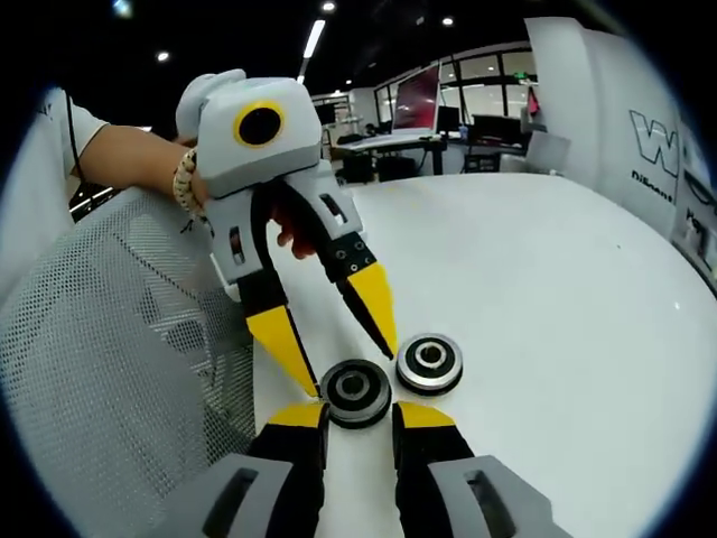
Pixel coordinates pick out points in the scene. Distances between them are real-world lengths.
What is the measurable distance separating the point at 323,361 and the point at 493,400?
0.405 feet

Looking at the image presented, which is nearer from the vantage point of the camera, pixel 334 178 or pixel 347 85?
pixel 334 178

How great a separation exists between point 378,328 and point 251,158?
0.11 meters

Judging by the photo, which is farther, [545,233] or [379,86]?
[379,86]

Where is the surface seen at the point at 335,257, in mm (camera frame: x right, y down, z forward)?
(-13, -15, 122)

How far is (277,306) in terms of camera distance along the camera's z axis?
0.11 meters

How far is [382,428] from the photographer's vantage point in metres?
0.12

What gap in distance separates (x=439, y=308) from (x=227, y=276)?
164 mm

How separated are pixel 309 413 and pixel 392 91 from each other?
5670 mm

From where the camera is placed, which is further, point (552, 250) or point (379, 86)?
point (379, 86)

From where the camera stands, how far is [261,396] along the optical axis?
0.15 metres

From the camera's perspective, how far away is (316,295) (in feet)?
0.76

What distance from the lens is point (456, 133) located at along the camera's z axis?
6.630 feet

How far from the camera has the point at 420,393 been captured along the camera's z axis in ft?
0.43

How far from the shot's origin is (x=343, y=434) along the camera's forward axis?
12.3 centimetres

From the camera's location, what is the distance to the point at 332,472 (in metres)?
0.10

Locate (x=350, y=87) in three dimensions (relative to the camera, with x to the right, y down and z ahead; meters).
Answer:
(-0.247, -4.349, 3.881)

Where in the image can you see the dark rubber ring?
(356,419)
